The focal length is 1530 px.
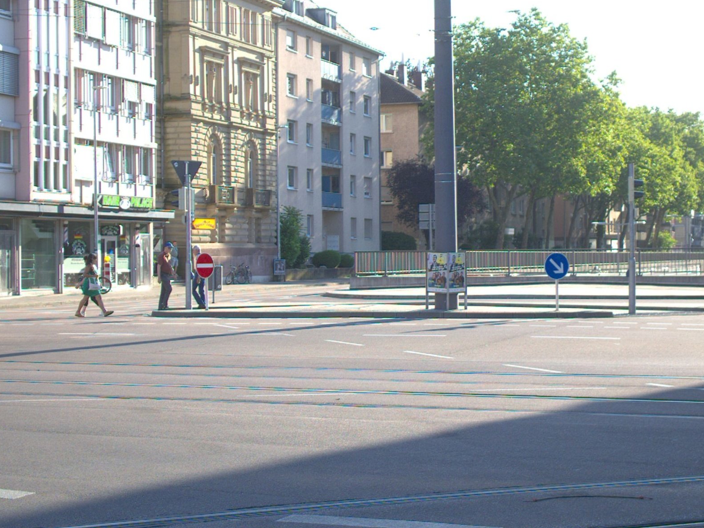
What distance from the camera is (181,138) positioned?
7719 cm

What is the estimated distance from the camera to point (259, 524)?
864 cm

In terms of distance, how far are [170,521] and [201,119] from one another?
69.0 metres

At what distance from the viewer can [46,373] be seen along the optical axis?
1932cm

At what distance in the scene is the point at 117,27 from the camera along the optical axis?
221ft

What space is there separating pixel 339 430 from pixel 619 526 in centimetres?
460

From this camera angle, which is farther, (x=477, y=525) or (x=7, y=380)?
(x=7, y=380)

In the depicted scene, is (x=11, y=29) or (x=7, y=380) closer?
(x=7, y=380)

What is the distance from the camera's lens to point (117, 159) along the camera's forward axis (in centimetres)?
6724

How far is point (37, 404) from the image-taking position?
15.1 meters

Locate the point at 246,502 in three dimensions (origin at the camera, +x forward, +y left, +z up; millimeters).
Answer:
(9220, 634, -1424)

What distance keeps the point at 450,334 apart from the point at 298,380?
8843 millimetres

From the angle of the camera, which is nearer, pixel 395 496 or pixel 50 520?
pixel 50 520

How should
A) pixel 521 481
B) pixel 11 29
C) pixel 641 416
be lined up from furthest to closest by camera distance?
pixel 11 29
pixel 641 416
pixel 521 481

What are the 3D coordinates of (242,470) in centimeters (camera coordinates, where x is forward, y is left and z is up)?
(1061, 76, -142)

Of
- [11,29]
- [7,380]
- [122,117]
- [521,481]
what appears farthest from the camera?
[122,117]

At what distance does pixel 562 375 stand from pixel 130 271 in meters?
51.7

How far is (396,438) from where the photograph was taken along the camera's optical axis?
40.6ft

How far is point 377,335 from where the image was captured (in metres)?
27.0

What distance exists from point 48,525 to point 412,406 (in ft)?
23.4

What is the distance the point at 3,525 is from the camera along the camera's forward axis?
27.9ft

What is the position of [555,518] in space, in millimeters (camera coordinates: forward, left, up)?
(8734, -1157, -1433)

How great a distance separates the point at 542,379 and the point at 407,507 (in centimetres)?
964
